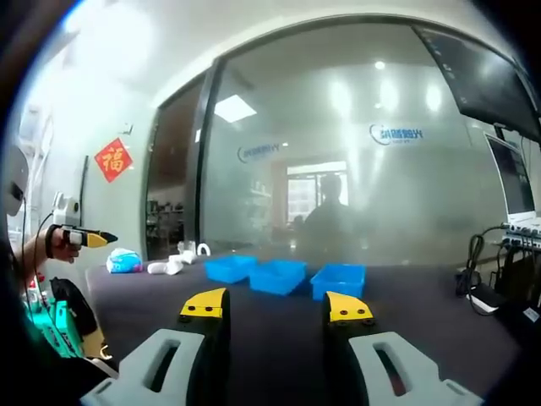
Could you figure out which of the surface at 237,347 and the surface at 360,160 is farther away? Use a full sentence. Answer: Ranking the surface at 237,347 and the surface at 360,160 by depth, the farther comes out as the surface at 360,160.
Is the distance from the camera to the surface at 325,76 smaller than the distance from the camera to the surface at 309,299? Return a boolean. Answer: false
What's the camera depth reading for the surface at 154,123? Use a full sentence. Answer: The z-distance from the camera to the surface at 154,123 is 143.5 centimeters.
